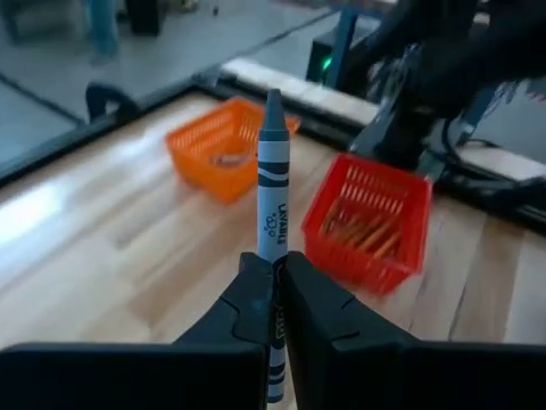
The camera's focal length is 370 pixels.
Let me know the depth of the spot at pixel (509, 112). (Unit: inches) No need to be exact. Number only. 107
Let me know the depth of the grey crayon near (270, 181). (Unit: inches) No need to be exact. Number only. 4
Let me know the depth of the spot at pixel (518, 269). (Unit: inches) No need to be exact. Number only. 17
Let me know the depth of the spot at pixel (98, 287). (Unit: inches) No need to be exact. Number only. 13
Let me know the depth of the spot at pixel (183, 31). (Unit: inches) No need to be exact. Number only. 133
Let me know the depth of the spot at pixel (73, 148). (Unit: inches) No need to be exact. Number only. 19
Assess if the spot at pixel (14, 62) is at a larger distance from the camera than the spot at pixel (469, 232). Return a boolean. True
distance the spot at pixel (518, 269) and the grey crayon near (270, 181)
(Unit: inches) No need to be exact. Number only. 17
